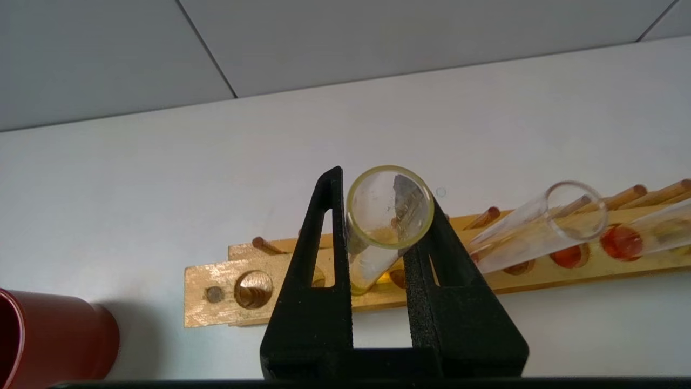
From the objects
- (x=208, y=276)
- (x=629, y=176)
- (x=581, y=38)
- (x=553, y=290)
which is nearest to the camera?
(x=208, y=276)

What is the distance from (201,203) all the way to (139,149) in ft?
0.320

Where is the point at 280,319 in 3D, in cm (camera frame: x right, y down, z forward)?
(-1.3, 2.8, 7.6)

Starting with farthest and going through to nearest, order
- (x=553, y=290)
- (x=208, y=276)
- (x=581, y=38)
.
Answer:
1. (x=581, y=38)
2. (x=553, y=290)
3. (x=208, y=276)

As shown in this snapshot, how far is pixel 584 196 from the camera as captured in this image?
10.6cm

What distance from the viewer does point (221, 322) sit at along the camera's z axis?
0.199 metres

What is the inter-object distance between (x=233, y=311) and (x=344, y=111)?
0.221m

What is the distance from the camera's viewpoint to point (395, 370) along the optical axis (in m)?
0.062

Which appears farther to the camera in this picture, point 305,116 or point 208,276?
point 305,116

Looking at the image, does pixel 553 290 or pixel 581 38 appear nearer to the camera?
pixel 553 290

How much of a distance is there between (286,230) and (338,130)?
0.110 m

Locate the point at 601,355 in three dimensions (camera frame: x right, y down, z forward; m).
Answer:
(0.192, 0.121, 0.255)

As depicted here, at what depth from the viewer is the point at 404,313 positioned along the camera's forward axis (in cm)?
27.6

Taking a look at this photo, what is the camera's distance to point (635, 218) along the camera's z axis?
0.199m

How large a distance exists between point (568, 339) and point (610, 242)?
0.107 metres

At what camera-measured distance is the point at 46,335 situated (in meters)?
0.215

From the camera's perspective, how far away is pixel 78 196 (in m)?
0.338

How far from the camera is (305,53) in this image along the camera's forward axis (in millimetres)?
317

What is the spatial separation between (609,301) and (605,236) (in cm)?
10.9

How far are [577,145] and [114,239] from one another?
435 mm

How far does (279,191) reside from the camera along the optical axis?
323 mm

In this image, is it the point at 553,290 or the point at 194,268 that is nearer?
the point at 194,268

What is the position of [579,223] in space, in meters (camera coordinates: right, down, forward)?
(0.072, 0.010, 0.105)
